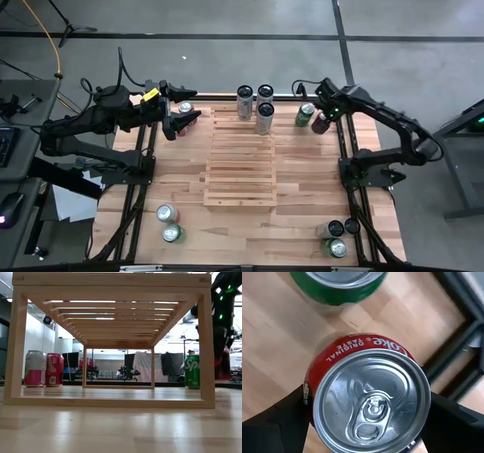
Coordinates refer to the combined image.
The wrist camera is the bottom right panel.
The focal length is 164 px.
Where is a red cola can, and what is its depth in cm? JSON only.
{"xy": [366, 358], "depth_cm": 7.2}
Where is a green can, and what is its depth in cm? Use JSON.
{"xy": [335, 282], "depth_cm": 8.5}
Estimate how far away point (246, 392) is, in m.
0.207
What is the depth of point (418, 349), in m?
0.236
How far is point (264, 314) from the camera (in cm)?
19.4
